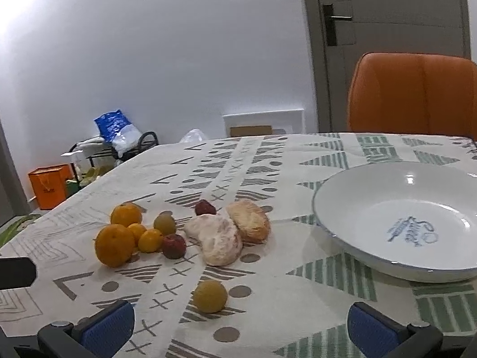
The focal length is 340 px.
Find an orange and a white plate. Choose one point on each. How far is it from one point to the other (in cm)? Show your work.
Orange: pixel (113, 243), depth: about 31.2 cm
White plate: pixel (415, 221), depth: about 30.5 cm
Difference in the image plane: about 30.1 cm
Depth difference = 31.2 - 30.5 = 0.7 cm
Total distance = sqrt(difference in the image plane^2 + depth difference^2) = sqrt(30.1^2 + 0.7^2) = 30.1 cm
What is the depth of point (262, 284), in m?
0.269
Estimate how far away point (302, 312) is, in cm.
23.5
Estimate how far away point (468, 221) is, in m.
0.280
